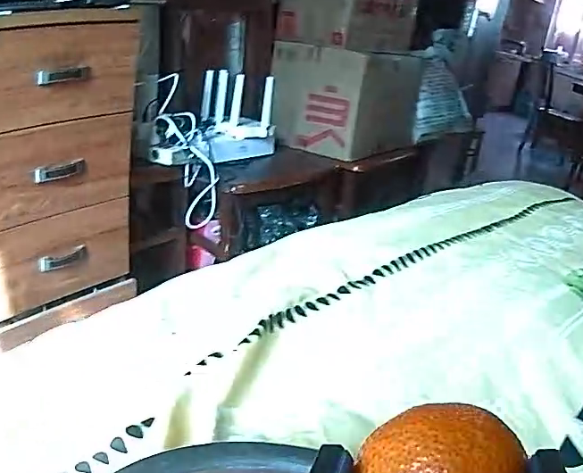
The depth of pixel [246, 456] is 28.8 centimetres.
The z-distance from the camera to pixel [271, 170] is 142.9 centimetres.
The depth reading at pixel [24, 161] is 92.5 centimetres.
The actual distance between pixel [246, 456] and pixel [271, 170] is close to 117.9 centimetres.
